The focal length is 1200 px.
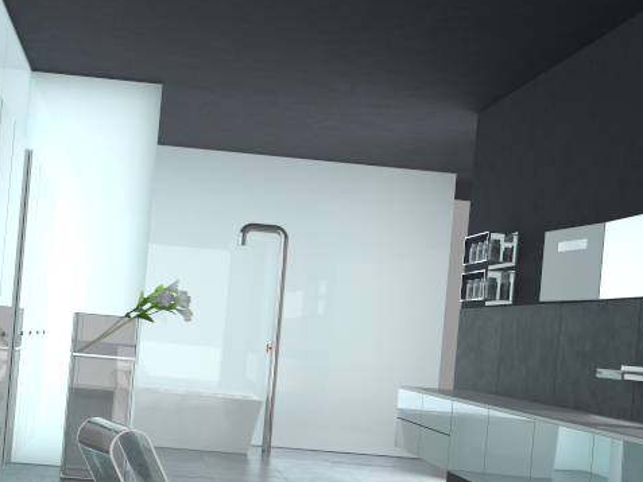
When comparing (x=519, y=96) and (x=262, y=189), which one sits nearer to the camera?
(x=519, y=96)

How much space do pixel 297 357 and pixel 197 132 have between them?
3.25 metres

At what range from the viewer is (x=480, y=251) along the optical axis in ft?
35.2

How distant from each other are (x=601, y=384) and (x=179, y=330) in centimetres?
801

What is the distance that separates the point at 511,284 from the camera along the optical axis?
33.9ft

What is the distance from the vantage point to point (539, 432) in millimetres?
7116

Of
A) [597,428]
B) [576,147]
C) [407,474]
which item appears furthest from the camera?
[407,474]

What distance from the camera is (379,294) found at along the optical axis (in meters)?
15.7

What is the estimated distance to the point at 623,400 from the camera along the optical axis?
25.6 ft

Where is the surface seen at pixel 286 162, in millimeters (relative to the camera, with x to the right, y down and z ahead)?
(-463, -1016, 15648)

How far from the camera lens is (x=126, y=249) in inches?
451

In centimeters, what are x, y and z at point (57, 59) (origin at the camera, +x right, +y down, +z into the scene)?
(-242, -166, 1095)

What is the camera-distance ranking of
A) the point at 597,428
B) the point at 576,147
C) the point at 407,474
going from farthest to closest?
the point at 407,474, the point at 576,147, the point at 597,428

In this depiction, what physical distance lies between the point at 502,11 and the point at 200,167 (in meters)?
7.54

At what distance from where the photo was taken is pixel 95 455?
6413 millimetres

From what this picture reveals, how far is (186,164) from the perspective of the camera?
15449 millimetres

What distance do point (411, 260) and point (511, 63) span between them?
20.0ft

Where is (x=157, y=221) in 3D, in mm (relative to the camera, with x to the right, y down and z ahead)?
(-2118, -252, 15336)

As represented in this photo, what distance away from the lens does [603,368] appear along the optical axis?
8.18 meters

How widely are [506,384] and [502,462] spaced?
2.49m

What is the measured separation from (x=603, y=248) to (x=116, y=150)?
5074 mm

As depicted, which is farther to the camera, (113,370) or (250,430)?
(250,430)
